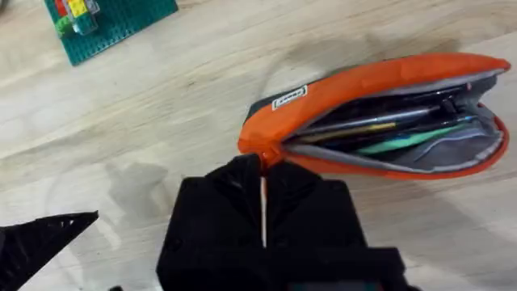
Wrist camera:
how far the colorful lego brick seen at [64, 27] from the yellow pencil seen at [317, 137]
31.7 centimetres
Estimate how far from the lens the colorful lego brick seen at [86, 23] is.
29.4 centimetres
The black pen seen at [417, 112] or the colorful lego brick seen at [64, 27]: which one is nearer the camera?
the black pen
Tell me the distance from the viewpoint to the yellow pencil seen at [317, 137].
27.2 centimetres
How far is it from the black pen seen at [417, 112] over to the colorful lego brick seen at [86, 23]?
33.0 centimetres
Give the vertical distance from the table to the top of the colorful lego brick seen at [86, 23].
6.8 centimetres
